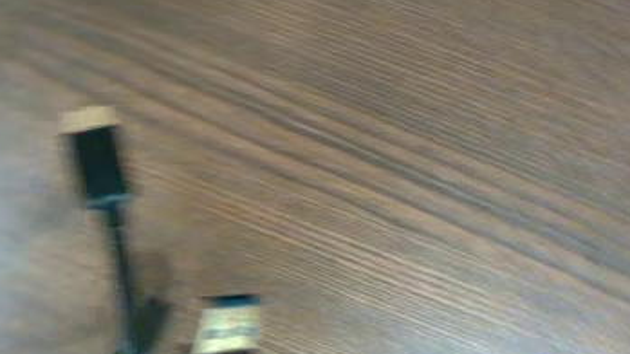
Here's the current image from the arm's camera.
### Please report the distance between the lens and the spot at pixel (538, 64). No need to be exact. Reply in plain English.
I'd say 25 centimeters.

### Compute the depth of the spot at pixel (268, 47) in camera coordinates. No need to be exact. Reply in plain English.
25 centimeters or so.

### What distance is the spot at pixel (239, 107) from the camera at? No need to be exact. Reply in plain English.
I'd say 25 centimeters.

